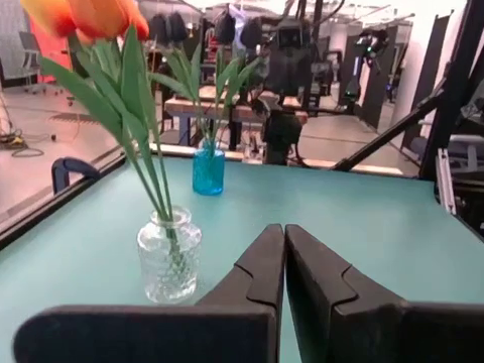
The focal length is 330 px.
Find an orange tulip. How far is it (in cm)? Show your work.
Position in the image: (100, 16)
Edges: (73, 19), (128, 19)
Size in the image = 128 − 73 = 55 px
Actual size ≈ 3.3 cm
Distance = focal length × actual size / size in the image = 330 × 3.3 / 55 = 19.8 cm
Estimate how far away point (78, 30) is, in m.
0.23
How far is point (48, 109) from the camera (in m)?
5.02
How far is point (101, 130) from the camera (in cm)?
423.7
